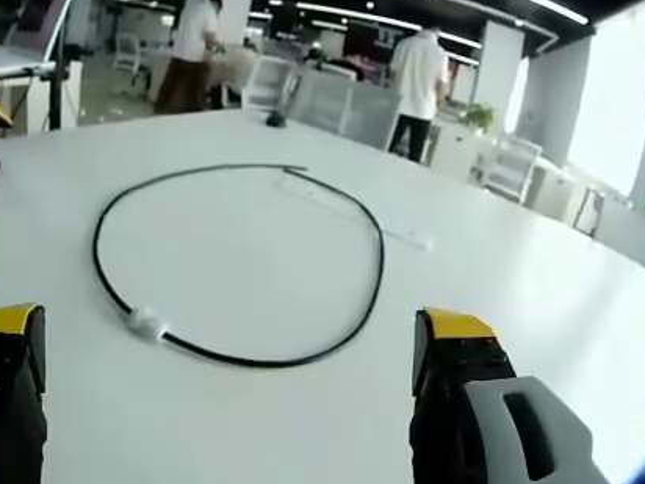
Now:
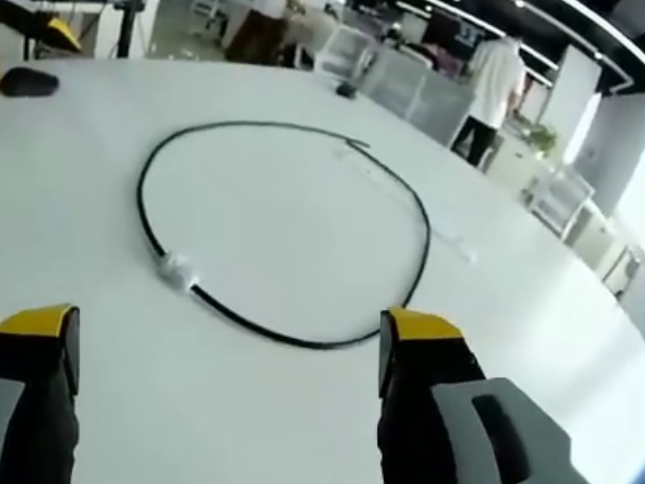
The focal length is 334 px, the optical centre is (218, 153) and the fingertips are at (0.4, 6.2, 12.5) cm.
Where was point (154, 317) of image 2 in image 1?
[129, 368]
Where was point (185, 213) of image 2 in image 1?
[143, 268]
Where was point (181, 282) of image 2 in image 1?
[152, 333]
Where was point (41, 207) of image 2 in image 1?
[6, 286]
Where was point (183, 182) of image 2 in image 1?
[136, 239]
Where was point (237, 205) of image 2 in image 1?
[189, 252]
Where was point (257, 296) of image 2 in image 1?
[225, 331]
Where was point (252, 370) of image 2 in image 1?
[237, 398]
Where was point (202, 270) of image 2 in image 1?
[170, 318]
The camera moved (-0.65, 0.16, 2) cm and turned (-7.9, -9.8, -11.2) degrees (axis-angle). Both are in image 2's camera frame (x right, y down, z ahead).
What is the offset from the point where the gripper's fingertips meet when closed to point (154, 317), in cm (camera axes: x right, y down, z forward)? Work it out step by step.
In image 1: (129, 368)
Lens distortion: too large to triangulate
Estimated depth ≈ 21.9 cm
Right of the camera ≈ -4.7 cm
Down from the camera ≈ 11.9 cm
From the fingertips = (right, down, depth) - fingertips = (-4.7, 11.9, 21.9) - (0.4, 6.2, 12.5) = (-5.1, 5.7, 9.4) cm
Between the fingers? no
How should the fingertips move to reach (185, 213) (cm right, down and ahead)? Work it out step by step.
In image 1: (143, 268)
Lens distortion: small
With the camera's turn undone = (143, 268) rotated by (7.9, 9.8, 11.2) degrees = (187, 206)
Shift in y = 206 - 213 = -7 px, too small to triangulate
Estimated depth ≈ 32.9 cm
Right of the camera = (x - centre x) · depth / focal length = (185 - 218) · 32.9 / 334 = -3.3 cm
Down from the camera = (y - centre y) · depth / focal length = (213 - 153) · 32.9 / 334 = 5.9 cm
From the fingertips = (right, down, depth) - fingertips = (-3.3, 5.9, 32.9) - (0.4, 6.2, 12.5) = (-3.7, -0.3, 20.4) cm
Between the fingers? no
